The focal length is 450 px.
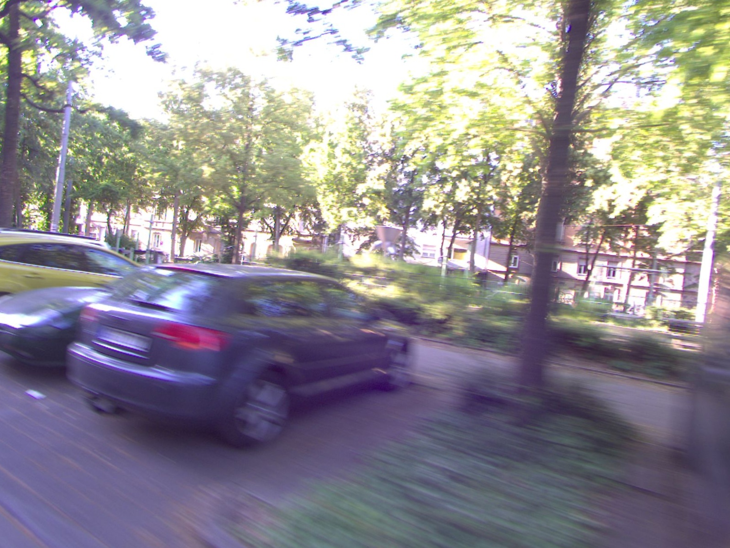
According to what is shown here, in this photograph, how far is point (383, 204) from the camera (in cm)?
3614

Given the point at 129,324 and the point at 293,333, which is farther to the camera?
the point at 293,333

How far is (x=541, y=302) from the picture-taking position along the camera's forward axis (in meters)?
4.15

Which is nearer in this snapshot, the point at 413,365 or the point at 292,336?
the point at 292,336

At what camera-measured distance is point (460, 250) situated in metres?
54.4

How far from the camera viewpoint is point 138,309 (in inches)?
134

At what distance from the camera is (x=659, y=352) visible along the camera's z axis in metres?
8.14

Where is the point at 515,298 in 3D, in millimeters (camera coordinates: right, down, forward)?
(3575, 562, 10588)

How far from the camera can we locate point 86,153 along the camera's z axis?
1356 inches

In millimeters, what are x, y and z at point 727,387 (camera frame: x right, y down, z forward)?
(1818, 547, 2203)

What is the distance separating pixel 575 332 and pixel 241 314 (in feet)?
24.7

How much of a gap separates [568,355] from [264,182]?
13.9 metres

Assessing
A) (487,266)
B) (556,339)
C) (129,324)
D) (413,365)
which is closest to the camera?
(129,324)

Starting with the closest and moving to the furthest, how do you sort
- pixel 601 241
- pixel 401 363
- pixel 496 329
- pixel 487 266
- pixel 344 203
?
1. pixel 401 363
2. pixel 496 329
3. pixel 344 203
4. pixel 601 241
5. pixel 487 266

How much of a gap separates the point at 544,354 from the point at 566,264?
830 millimetres

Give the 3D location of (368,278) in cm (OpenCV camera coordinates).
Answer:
(12, 13, 1255)

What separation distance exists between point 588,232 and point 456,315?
35.7 metres

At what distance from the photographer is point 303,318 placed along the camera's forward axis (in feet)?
15.0

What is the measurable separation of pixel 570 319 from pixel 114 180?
36.1 meters

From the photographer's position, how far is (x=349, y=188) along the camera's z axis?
2995 centimetres

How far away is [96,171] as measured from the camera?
125 ft

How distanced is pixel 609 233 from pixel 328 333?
3809 centimetres
